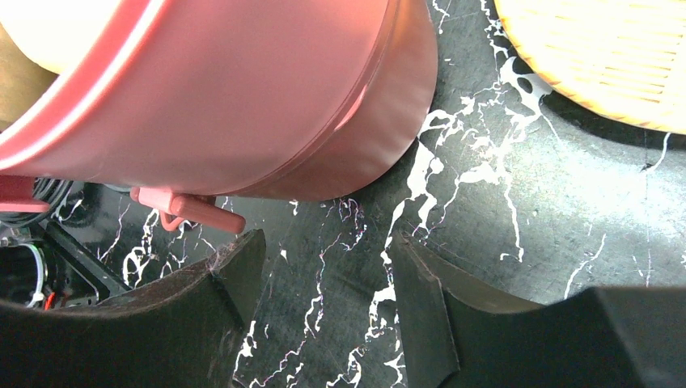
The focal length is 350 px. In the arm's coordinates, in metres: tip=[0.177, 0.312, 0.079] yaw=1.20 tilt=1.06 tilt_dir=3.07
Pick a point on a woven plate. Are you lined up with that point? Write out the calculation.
Woven plate: at (601, 46)
Where the gripper would land if it went straight down: (379, 238)
Offset right in the picture ≈ 0.111 m
Offset up in the picture ≈ 0.083 m
Picture right, in the arm's axes = (cos(yaw), sin(yaw)) = (cos(1.20), sin(1.20)) = (0.362, 0.932)
Picture up, in the arm's axes = (-sin(yaw), cos(yaw)) = (-0.932, 0.362)
Move = offset right * picture right + offset up * picture up = 0.111 * (0.362, 0.932) + 0.083 * (-0.932, 0.362) = (-0.037, 0.133) m
New position = tip + move = (0.177, 0.312) + (-0.037, 0.133) = (0.140, 0.445) m
Length of the move = sqrt((-0.037)^2 + 0.133^2) = 0.138 m
Lined up (within 0.02 m)? 0.138 >= 0.02, so no
